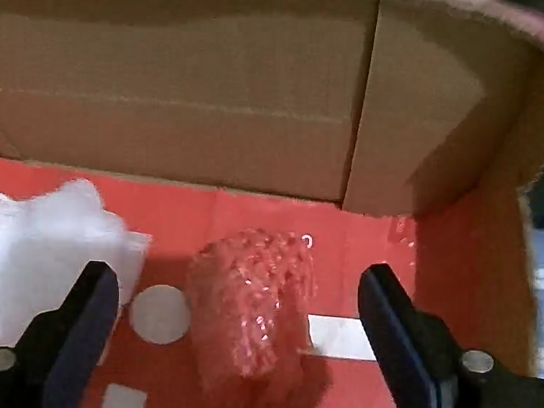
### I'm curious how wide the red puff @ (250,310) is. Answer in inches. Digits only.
1.9

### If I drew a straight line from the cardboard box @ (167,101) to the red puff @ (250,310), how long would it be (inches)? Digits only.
4.0

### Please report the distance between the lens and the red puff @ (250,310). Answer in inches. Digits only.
6.5

